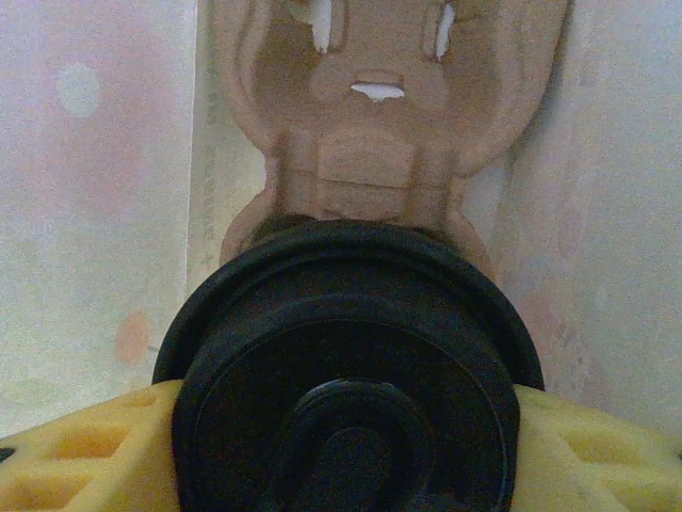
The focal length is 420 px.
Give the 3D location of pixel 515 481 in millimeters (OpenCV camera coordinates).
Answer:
(35, 45, 83)

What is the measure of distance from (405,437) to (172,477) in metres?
0.047

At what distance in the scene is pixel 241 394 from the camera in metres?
0.077

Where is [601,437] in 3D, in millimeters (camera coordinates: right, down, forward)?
(45, 31, 71)

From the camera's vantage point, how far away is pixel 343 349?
76 mm

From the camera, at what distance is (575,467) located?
62 mm

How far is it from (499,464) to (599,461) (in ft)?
0.057

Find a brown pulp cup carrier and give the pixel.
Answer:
[373, 96]

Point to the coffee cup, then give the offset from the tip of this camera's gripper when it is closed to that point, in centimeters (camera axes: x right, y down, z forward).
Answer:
(346, 352), offset (0.0, -1.6, -1.8)

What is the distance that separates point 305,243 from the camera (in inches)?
3.32

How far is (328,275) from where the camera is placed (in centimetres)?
8.1

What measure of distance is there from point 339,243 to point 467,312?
0.099 ft

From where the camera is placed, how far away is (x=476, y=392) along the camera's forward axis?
0.076 meters

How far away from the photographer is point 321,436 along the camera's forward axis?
7.7cm

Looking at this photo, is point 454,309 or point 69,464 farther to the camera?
point 454,309

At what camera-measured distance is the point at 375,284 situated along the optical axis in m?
0.079
